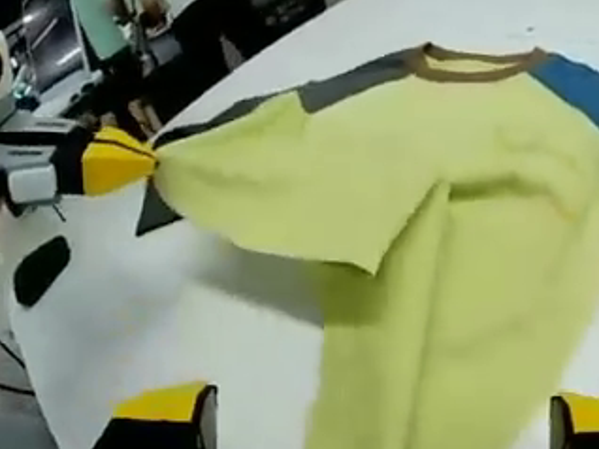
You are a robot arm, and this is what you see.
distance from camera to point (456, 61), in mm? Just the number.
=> 352
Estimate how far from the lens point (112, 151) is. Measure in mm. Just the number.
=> 224
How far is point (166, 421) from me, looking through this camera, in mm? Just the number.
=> 87
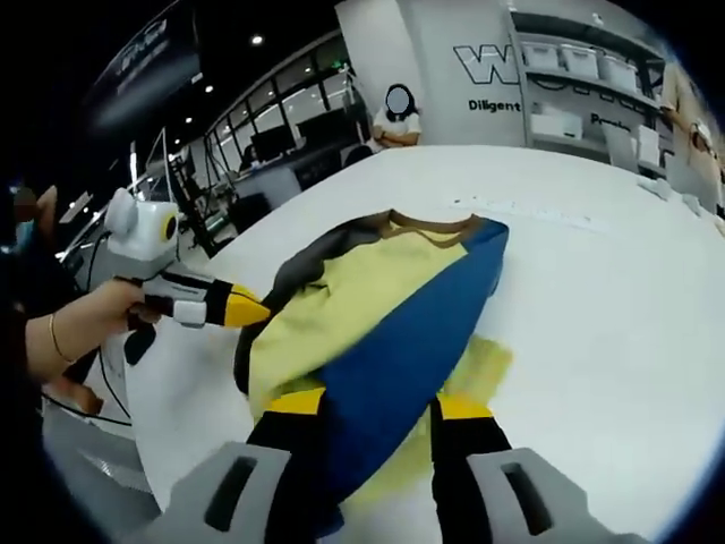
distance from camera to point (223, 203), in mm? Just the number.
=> 3724
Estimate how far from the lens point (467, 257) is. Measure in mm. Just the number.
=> 178
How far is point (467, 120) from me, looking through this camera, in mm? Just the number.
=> 1874
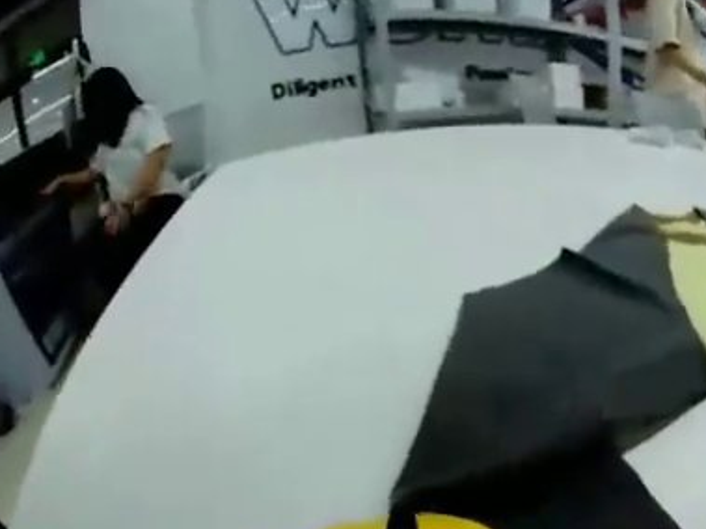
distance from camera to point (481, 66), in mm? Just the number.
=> 2455
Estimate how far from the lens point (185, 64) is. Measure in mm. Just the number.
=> 1888
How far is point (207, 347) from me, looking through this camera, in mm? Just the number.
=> 226
